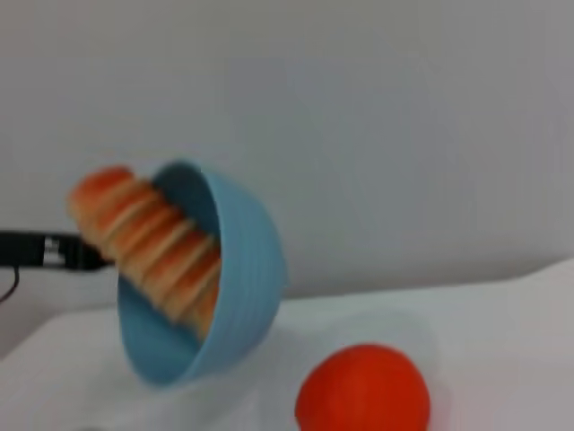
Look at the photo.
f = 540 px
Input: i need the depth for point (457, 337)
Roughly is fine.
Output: 43 centimetres
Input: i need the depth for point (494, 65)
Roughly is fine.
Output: 42 centimetres
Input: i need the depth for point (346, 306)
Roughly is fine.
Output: 54 centimetres
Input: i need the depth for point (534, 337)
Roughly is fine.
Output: 39 centimetres
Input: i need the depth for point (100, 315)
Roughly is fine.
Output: 82 centimetres
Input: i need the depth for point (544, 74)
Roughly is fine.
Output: 40 centimetres
